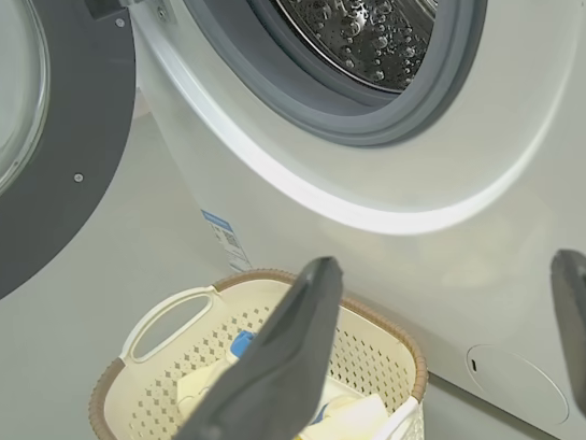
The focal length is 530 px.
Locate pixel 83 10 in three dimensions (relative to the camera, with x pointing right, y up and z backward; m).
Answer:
(-0.184, 0.191, -0.560)

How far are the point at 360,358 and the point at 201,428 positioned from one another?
54.1 centimetres

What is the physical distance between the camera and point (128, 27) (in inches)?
23.07

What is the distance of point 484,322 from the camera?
0.459m

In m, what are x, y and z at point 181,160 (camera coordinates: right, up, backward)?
(-0.136, 0.075, -0.748)

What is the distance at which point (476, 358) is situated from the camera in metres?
0.504

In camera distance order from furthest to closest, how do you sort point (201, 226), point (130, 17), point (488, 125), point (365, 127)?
1. point (201, 226)
2. point (130, 17)
3. point (365, 127)
4. point (488, 125)

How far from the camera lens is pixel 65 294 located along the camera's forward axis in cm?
99.1

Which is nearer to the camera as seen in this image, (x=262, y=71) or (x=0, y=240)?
(x=262, y=71)

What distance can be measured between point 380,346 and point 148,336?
40.7 cm

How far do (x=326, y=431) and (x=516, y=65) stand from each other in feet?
1.134

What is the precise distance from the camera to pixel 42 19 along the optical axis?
545 mm

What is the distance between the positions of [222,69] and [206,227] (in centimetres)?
49.0

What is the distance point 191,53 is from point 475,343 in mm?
415

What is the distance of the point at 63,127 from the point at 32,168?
1.93 inches

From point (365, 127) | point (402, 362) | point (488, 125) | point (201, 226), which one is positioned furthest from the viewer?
point (201, 226)

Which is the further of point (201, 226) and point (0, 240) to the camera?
point (201, 226)

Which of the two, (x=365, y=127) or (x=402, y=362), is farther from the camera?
(x=402, y=362)

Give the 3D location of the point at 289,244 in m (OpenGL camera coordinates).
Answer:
(-0.003, -0.029, -0.656)

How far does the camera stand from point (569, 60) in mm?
265

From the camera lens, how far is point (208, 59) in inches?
23.24

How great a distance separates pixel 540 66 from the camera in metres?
0.298

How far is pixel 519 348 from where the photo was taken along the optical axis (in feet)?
1.446
